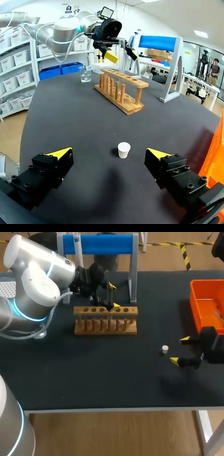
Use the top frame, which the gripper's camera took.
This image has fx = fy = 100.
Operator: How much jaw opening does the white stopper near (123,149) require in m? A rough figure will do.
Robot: approx. 0.02 m
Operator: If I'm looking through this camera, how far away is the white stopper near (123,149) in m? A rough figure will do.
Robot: approx. 0.16 m
